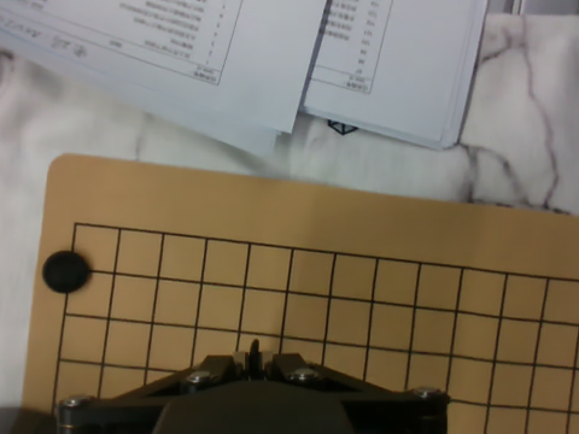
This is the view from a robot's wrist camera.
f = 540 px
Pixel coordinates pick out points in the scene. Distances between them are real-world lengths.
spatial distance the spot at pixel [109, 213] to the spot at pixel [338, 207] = 12 centimeters
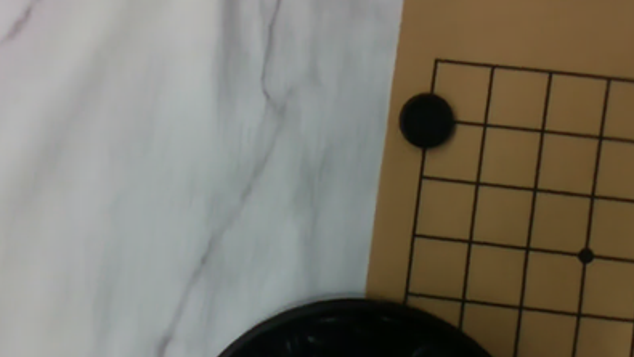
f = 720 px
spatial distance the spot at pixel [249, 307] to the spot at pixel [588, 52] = 17 centimeters
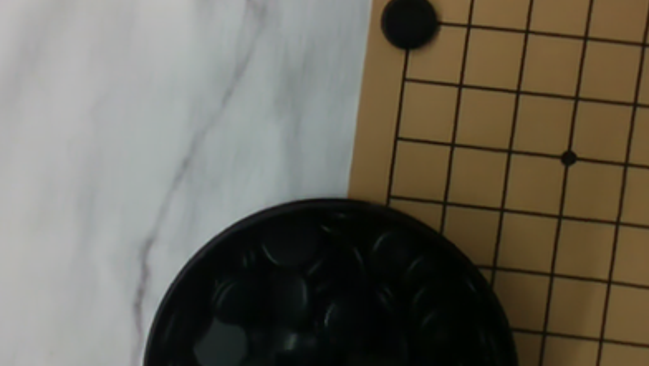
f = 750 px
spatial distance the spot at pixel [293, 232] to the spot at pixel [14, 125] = 13 centimeters
